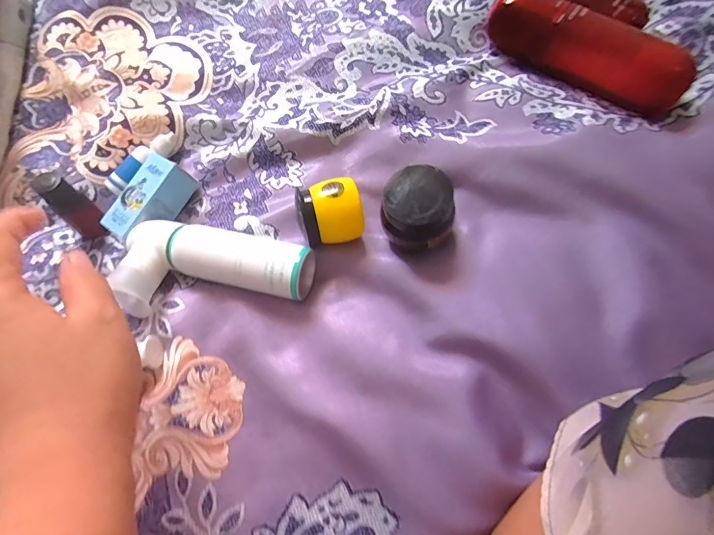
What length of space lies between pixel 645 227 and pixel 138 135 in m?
0.420

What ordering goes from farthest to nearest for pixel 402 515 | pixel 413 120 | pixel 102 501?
1. pixel 413 120
2. pixel 402 515
3. pixel 102 501

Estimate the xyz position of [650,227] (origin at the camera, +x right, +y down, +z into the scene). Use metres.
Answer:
(0.214, -0.029, 0.267)

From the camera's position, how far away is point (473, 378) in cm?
24.5

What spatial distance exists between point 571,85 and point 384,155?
179 mm

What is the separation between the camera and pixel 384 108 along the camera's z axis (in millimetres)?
307

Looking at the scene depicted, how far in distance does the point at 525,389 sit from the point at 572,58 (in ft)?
0.883

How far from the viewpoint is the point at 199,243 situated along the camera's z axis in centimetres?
26.5

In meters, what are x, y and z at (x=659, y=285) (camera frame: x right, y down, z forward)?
(0.213, 0.013, 0.258)

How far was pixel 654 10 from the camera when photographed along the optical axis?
345mm

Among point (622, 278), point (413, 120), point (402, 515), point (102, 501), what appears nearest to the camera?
point (102, 501)

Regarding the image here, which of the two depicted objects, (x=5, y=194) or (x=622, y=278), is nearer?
(x=622, y=278)

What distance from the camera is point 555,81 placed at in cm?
31.8

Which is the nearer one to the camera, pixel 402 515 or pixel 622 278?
pixel 402 515

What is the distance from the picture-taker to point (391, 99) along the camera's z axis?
309mm

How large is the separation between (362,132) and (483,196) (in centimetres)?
11.3

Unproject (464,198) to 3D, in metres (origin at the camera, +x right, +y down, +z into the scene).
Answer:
(0.085, -0.054, 0.290)

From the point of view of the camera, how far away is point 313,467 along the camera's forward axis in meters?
0.234

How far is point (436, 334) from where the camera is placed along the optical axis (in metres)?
0.255

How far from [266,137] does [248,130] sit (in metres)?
0.019

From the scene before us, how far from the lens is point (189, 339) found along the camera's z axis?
266 millimetres

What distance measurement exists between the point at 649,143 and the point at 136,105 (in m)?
0.434

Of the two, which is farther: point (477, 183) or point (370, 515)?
point (477, 183)
